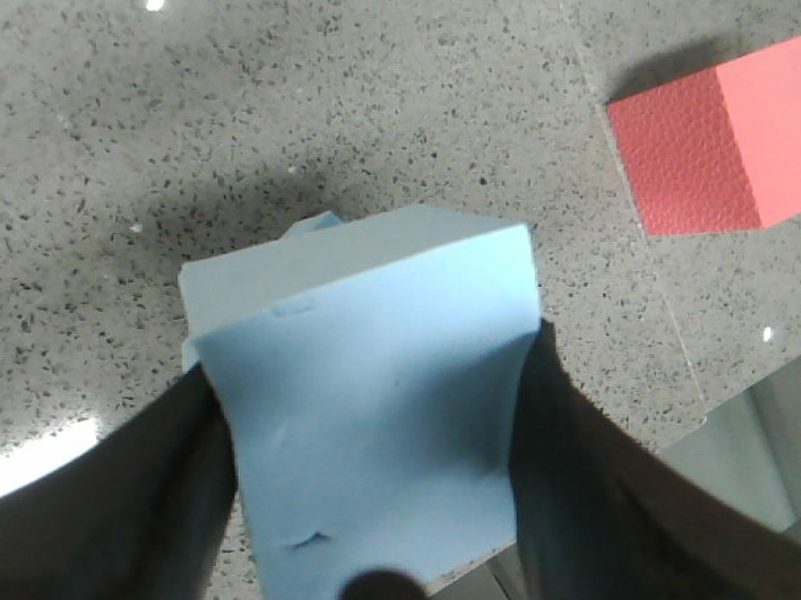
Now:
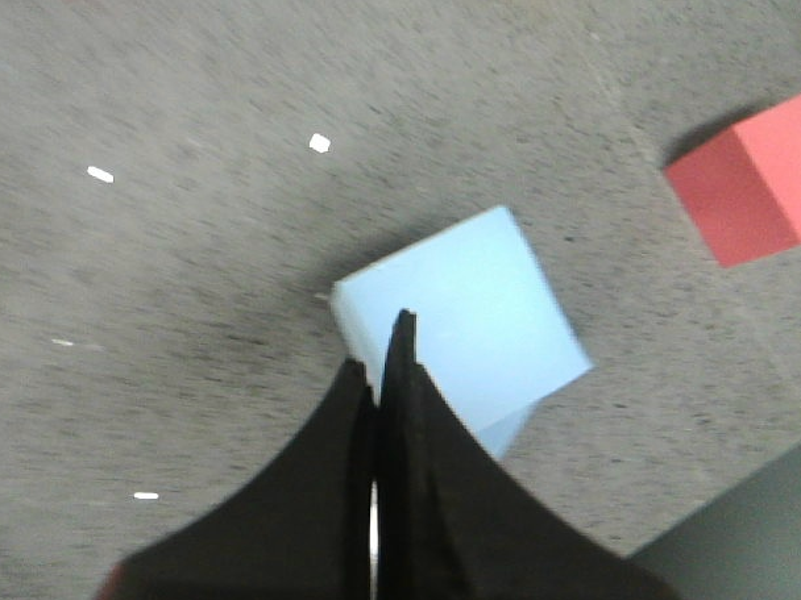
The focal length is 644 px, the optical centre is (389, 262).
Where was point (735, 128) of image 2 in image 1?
[715, 69]
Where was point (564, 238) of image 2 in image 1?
[476, 180]
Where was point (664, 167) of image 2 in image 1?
[608, 102]
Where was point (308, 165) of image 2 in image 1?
[135, 31]
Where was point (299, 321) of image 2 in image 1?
[107, 261]
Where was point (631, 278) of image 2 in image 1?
[547, 238]
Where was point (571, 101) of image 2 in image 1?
out of view
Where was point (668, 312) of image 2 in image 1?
[581, 282]
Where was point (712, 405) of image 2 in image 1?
[609, 392]
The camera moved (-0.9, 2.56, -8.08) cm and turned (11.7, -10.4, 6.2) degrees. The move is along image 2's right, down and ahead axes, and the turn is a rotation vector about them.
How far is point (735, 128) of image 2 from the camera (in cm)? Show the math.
Match in image 1: (715, 69)
Lens distortion: small
Corrected for the turn = (715, 69) rotated by (-11.7, 10.4, -6.2) degrees = (840, 150)
Parallax in x = 840 − 735 = 105 px
Pixels from centre = 840 − 389 = 451 px
Depth = (focal length × move right − pixels from centre × move ahead) / parallax = (644 × (-0.9) − 451 × (-8.08)) / 105 = (-579.6 − (-3644.08)) / 105 = 3064.48 / 105 = 29.2 cm
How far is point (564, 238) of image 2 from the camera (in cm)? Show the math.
Match in image 1: (476, 180)
Lens distortion: small
Corrected for the turn = (476, 180) rotated by (-11.7, 10.4, -6.2) degrees = (596, 296)
Parallax in y = 296 − 238 = 58 px
Pixels from centre = 296 − 262 = 34 px
Depth = (focal length × move down − pixels from centre × move ahead) / parallax = (644 × 2.56 − 34 × (-8.08)) / 58 = (1648.64 − (-274.72)) / 58 = 1923.36 / 58 = 33.2 cm
